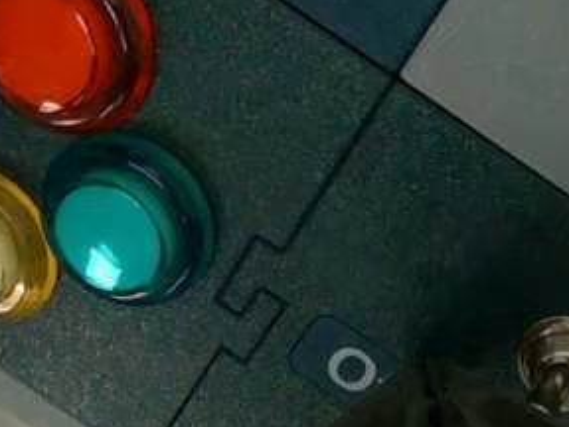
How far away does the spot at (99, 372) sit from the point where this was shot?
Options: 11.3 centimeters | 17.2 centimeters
17.2 centimeters
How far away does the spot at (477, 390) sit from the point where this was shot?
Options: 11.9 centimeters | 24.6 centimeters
11.9 centimeters
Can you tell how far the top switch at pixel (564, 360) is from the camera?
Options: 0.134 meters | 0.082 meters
0.134 meters
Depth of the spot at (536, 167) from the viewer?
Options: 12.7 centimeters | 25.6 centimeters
12.7 centimeters
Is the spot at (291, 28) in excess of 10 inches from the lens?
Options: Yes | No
No
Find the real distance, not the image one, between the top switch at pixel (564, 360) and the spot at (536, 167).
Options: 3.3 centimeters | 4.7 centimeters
3.3 centimeters
